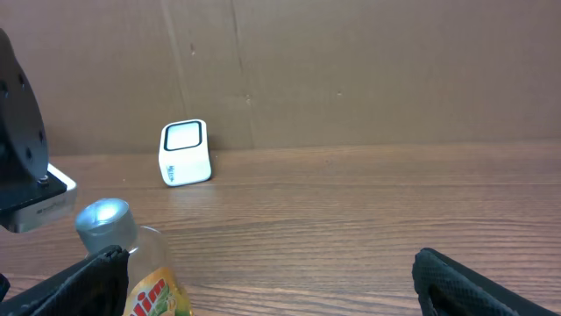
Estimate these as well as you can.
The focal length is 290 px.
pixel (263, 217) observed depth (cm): 42.2
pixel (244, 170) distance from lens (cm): 56.5
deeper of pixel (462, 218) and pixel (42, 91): pixel (42, 91)
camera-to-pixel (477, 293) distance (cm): 6.6
